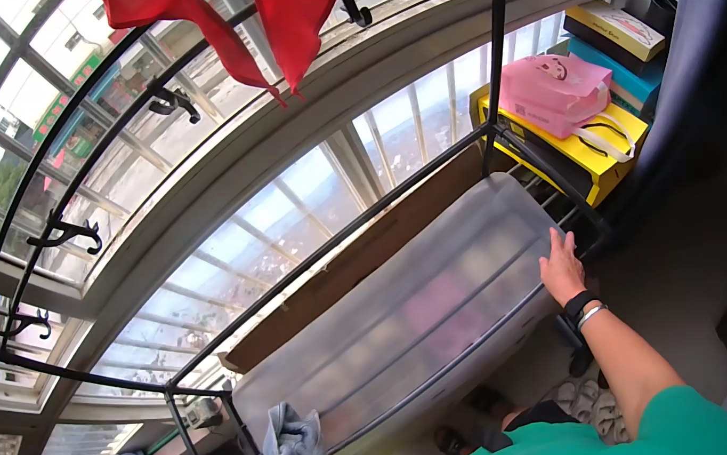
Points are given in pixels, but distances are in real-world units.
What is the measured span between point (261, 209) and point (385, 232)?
1.14 metres

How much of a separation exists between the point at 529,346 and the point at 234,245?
1.62m

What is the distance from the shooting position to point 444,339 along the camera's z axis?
0.62m

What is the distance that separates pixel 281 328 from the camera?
680mm

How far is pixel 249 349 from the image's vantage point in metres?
0.68

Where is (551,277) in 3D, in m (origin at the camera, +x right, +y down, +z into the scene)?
(0.302, 0.074, 0.461)

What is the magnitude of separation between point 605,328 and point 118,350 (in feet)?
3.16

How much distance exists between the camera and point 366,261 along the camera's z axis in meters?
0.69

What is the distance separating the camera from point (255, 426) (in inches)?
21.87

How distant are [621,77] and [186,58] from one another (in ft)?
2.69

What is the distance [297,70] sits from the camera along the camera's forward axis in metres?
0.23

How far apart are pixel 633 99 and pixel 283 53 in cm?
78.0

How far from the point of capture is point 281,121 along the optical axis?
41.8cm

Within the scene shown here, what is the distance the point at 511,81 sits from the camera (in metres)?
0.60

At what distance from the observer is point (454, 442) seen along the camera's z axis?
3.197 ft

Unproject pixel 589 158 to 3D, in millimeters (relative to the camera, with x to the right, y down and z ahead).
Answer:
(443, -154, 531)

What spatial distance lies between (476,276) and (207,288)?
4.592 feet

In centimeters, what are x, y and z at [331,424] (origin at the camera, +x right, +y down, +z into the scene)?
(-7.2, 40.0, 58.6)
